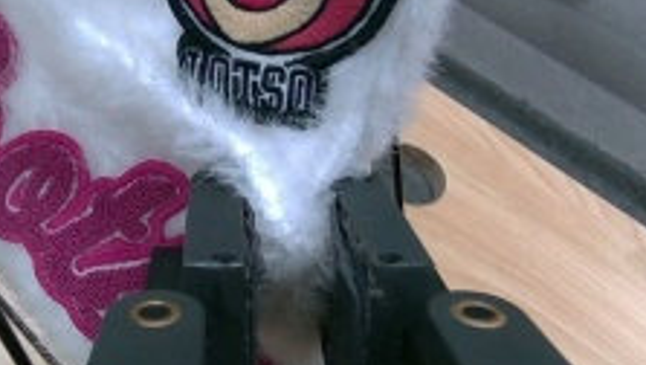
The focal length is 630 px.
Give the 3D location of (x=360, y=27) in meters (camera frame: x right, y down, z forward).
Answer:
(0.005, -0.022, 0.090)

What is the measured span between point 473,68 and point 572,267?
3.649 ft

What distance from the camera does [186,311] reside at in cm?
6.7

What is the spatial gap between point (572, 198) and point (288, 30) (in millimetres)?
386

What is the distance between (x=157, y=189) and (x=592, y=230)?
38.2 cm

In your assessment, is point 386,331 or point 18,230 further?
point 18,230

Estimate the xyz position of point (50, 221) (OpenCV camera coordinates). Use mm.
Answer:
(-47, 7, 103)

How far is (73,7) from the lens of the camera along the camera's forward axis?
0.300 ft

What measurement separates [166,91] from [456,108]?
386 mm

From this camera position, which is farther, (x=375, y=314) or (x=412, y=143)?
(x=412, y=143)

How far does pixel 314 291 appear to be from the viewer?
95 millimetres

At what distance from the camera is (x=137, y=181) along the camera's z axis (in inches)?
3.88

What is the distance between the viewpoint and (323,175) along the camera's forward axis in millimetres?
97

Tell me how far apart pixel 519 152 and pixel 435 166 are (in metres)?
0.07

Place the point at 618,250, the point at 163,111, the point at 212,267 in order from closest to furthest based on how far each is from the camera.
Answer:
the point at 212,267, the point at 163,111, the point at 618,250

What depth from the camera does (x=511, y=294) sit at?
1.243 feet

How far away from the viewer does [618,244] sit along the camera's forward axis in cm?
42.6

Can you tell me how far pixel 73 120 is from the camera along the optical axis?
9.9cm

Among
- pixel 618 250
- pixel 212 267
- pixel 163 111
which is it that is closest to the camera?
pixel 212 267

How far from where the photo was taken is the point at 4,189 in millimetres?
105

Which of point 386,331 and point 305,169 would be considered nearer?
point 386,331

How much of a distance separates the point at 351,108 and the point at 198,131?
0.02 meters

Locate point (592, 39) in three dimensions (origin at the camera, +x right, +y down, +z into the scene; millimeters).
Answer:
(645, -351, 1640)
